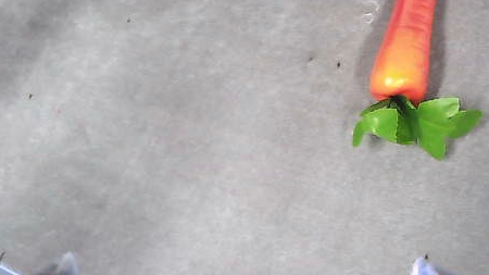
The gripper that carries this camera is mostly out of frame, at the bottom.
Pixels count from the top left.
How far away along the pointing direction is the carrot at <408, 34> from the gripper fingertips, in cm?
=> 24.7 centimeters.
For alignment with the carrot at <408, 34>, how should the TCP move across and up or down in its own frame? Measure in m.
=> Right 0.114 meters, up 0.041 meters.
